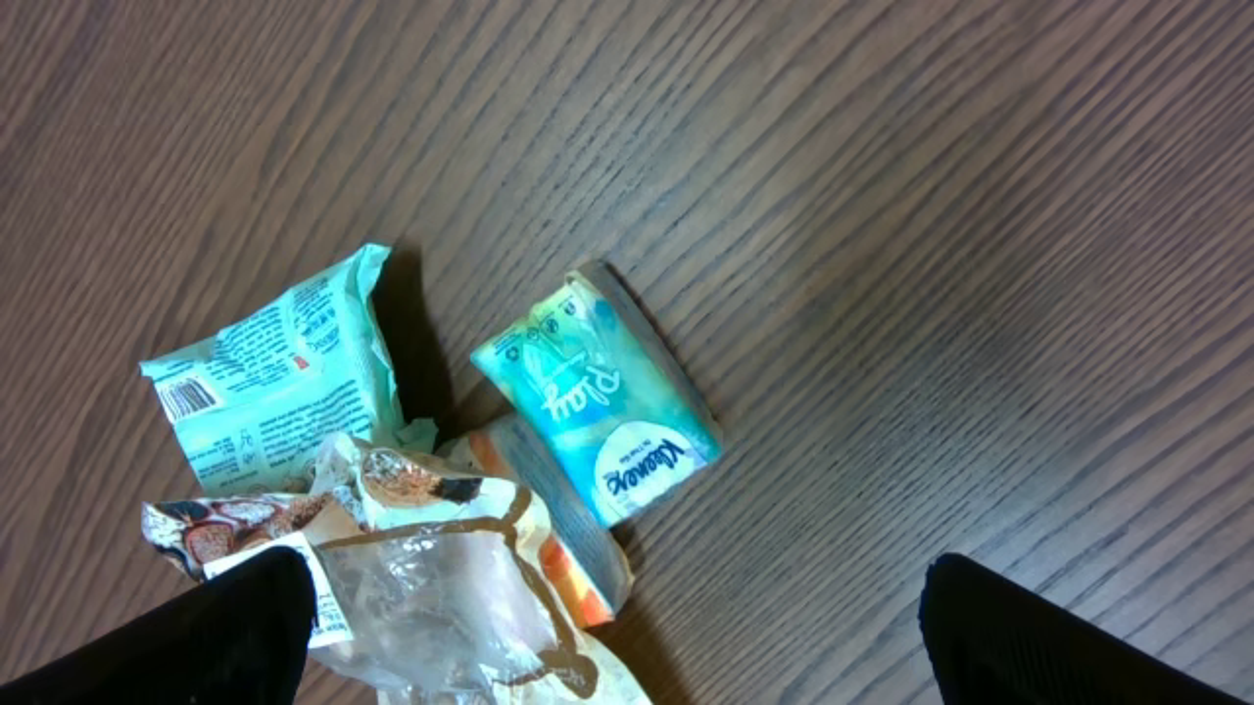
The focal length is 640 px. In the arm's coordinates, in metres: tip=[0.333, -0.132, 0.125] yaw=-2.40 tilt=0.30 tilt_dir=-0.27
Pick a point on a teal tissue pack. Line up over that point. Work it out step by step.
Teal tissue pack: at (596, 423)
Going straight down, the gripper lands at: (678, 406)
Error right in the picture ~ -0.026 m
Error up in the picture ~ -0.006 m
Picture right, in the arm's axes = (cos(yaw), sin(yaw)) = (cos(-2.40), sin(-2.40)) = (-0.737, -0.675)
Picture up, in the arm's axes = (-sin(yaw), cos(yaw)) = (0.675, -0.737)
Move = error right * picture right + error up * picture up = -0.026 * (-0.737, -0.675) + (-0.006) * (0.675, -0.737) = (0.015, 0.022) m
New position = tip + move = (0.333, -0.132) + (0.015, 0.022) = (0.348, -0.110) m
Distance to move = sqrt(0.015**2 + 0.022**2) = 0.027 m
Lined up already (within 0.02 m)? 0.027 >= 0.02, so no
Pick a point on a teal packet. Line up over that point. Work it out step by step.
Teal packet: at (265, 373)
Going straight down, the gripper lands at: (678, 406)
Error right in the picture ~ -0.150 m
Error up in the picture ~ 0.004 m
Picture right, in the arm's axes = (cos(yaw), sin(yaw)) = (cos(-2.40), sin(-2.40)) = (-0.737, -0.675)
Picture up, in the arm's axes = (-sin(yaw), cos(yaw)) = (0.675, -0.737)
Move = error right * picture right + error up * picture up = -0.150 * (-0.737, -0.675) + 0.004 * (0.675, -0.737) = (0.113, 0.098) m
New position = tip + move = (0.333, -0.132) + (0.113, 0.098) = (0.446, -0.034) m
Distance to move = sqrt(0.113**2 + 0.098**2) = 0.150 m
Lined up already (within 0.02 m)? 0.150 >= 0.02, so no
